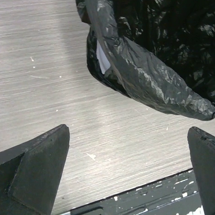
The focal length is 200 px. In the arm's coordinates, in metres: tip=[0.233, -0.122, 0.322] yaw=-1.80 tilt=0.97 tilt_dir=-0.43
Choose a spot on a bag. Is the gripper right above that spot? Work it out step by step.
Bag: at (175, 53)
Where the gripper would land: (92, 123)
Error right in the image ≈ 0.160 m
Error up in the image ≈ 0.143 m
Image right, in the arm's axes = (cos(yaw), sin(yaw)) = (cos(-1.80), sin(-1.80)) = (-0.227, -0.974)
Image up, in the arm's axes = (-sin(yaw), cos(yaw)) = (0.974, -0.227)
Move = error right × image right + error up × image up = 0.160 × (-0.227, -0.974) + 0.143 × (0.974, -0.227) = (0.103, -0.188) m
Goal = tip + move = (0.233, -0.122) + (0.103, -0.188) = (0.336, -0.310) m
Length of the move = √(0.103² + (-0.188)²) = 0.214 m
Lined up (within 0.02 m)? 0.214 ≥ 0.02, so no
